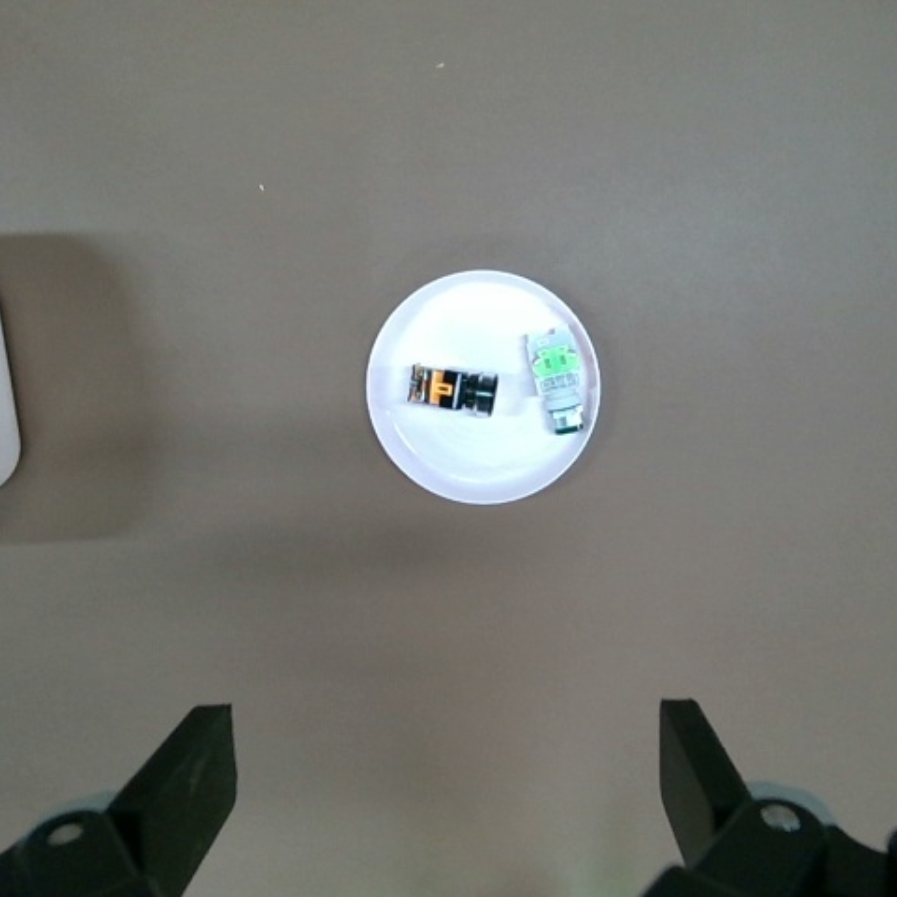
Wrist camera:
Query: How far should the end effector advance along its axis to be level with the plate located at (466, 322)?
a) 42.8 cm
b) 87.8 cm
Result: a
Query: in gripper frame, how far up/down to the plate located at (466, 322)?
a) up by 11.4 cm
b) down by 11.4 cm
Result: a
